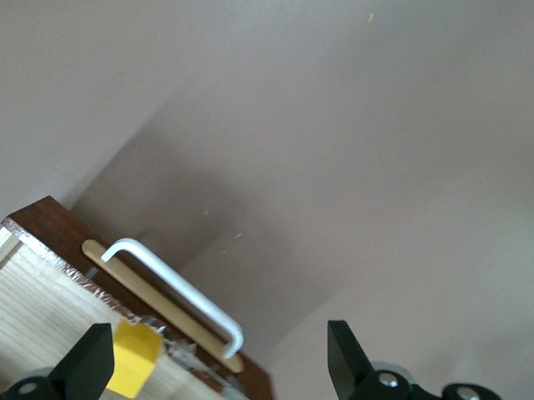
[request] To line up the gripper with the white handle at pixel (131, 246), which way, right or left, should the gripper be moved in the camera's view?
[reply] Left
[request] Which thirds line could the white handle at pixel (131, 246) reach without crossing the centre of the frame: right or left?
[reply] Left
